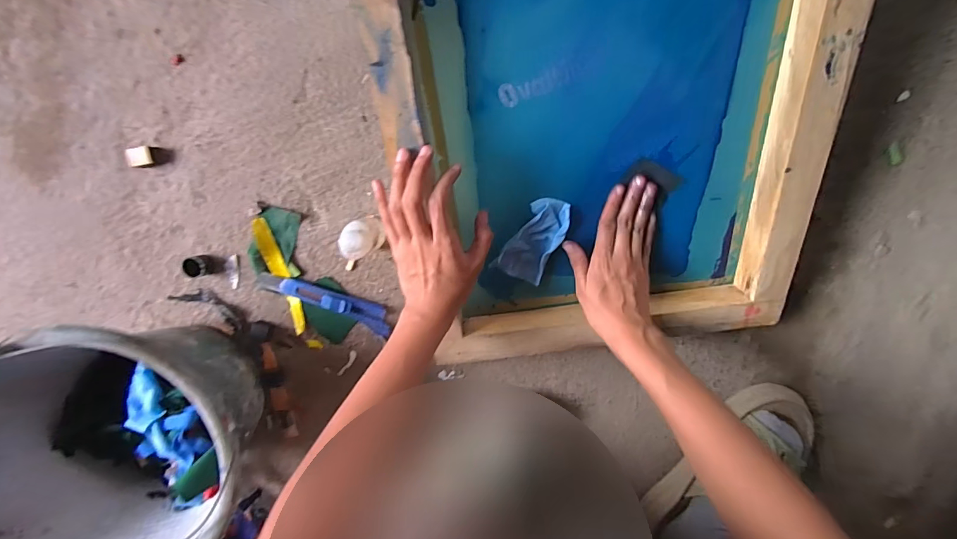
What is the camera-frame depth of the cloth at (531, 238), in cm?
42.3
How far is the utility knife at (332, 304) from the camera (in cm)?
47.7
